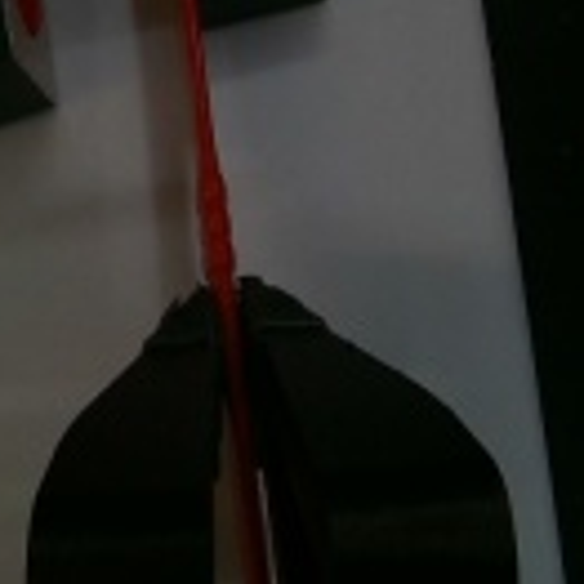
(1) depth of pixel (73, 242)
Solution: 181 mm
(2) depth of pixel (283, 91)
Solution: 189 mm
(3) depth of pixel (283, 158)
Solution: 189 mm
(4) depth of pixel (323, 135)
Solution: 191 mm
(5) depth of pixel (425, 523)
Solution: 76 mm
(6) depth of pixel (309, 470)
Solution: 81 mm
